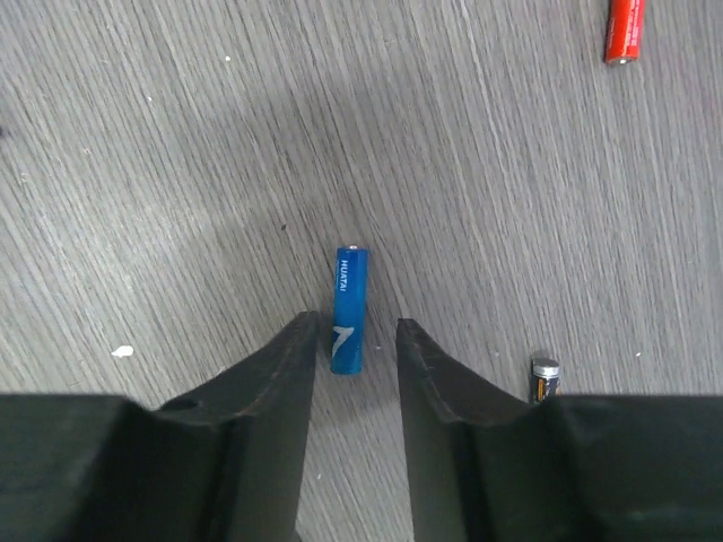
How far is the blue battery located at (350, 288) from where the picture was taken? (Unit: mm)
Depth: 145mm.

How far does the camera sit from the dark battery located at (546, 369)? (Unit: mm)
It's about 169mm away.

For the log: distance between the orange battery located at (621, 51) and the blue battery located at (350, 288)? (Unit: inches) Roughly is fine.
Approximately 5in.

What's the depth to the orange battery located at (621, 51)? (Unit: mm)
Depth: 154mm.

